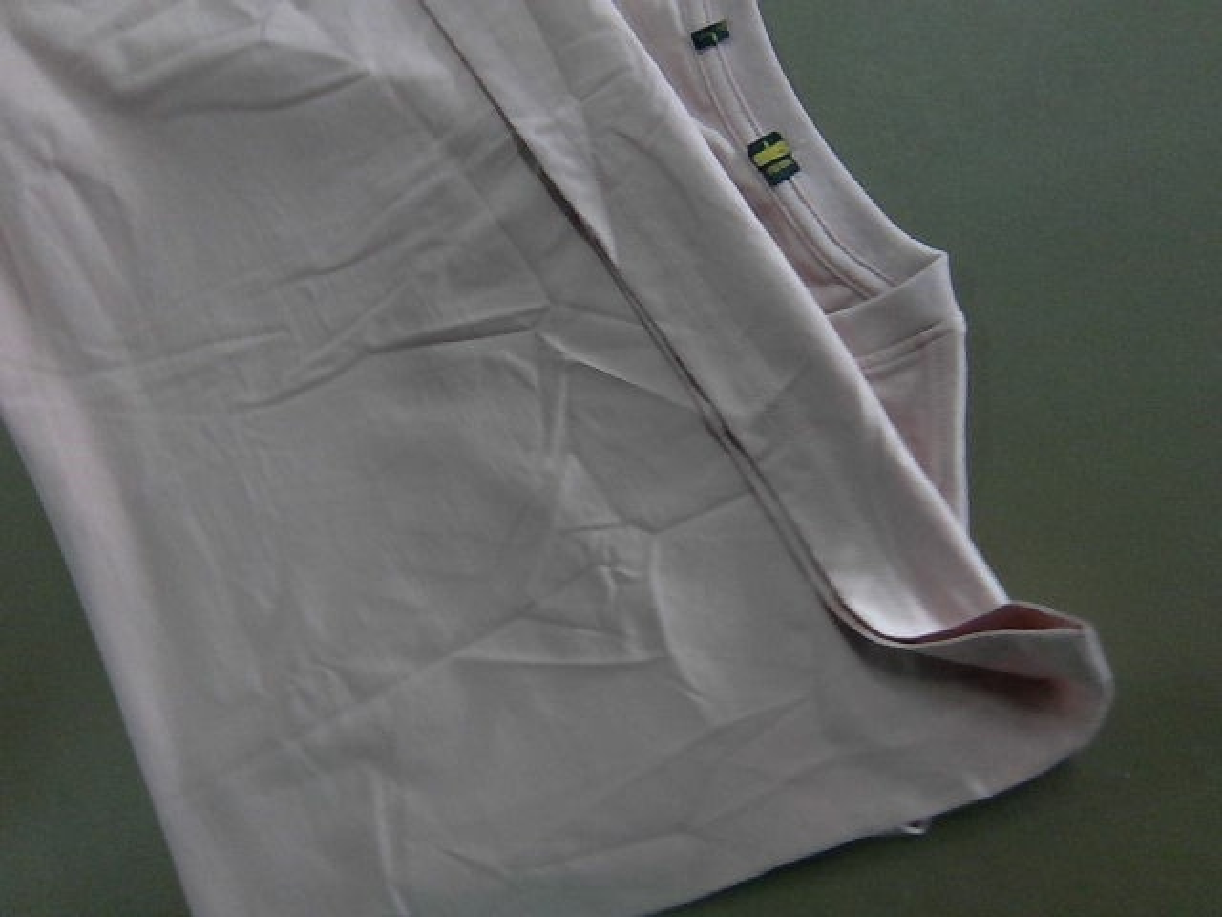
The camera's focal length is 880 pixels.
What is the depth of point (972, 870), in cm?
27.0
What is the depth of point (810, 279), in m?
0.288
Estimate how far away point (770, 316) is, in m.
0.288
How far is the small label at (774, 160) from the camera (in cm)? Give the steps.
Physical size ≈ 1.6 cm
Opposite edges: (761, 137), (785, 179)
Apparent size = √((785 - 761)² + (179 - 137)²) = 48 px
Depth = focal length × physical size / apparent size = 880 × 1.6 / 48 = 29.3 cm
